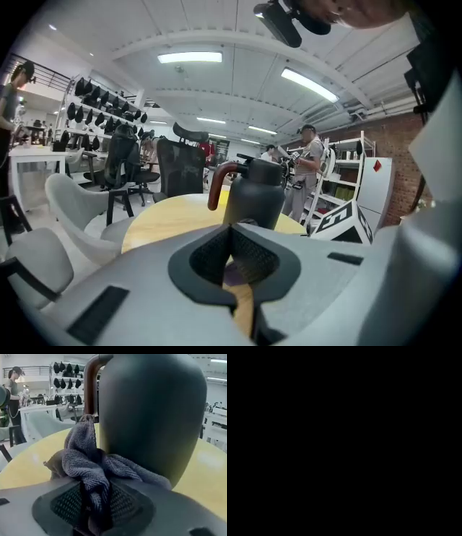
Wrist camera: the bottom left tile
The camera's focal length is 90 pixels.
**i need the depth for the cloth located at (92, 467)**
~3.5 in.

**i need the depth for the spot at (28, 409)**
~38.2 in.

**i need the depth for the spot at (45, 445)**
~9.1 in.

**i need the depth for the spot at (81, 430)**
~3.7 in.

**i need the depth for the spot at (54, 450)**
~9.0 in.

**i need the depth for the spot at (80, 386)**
~88.7 in.

